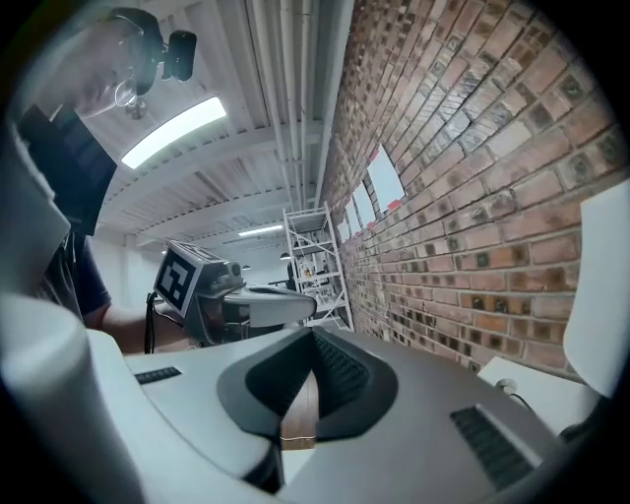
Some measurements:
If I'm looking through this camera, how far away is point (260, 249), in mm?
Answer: 4152 millimetres
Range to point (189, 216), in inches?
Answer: 113.1 inches
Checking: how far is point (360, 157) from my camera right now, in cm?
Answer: 84.1 centimetres
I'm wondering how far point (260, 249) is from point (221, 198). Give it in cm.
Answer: 179.2 centimetres
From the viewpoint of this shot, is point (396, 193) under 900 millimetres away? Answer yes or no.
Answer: yes
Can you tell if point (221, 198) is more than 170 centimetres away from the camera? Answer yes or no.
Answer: yes
